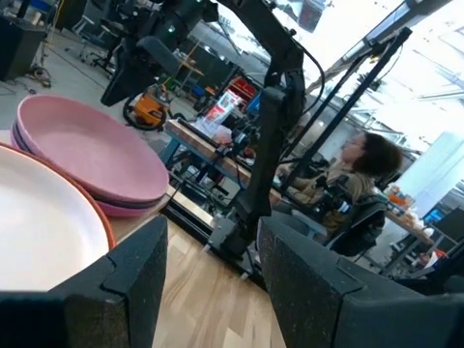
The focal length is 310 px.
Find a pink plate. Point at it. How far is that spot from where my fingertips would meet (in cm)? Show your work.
Where the fingertips would meet: at (217, 231), depth ≈ 11.0 cm
Pink plate: at (72, 134), depth ≈ 42.7 cm
Forward = object depth - fingertip depth = 42.7 - 11.0 = 31.7 cm
Right of the fingertips ≈ -16.9 cm
Down from the fingertips ≈ -7.6 cm
Straight-line distance = √(forward² + right² + down²) = √(31.7² + (-16.9)² + (-7.6)²) = 36.7 cm
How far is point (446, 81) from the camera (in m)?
4.414
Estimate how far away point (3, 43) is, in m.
3.084
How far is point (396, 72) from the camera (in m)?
4.656
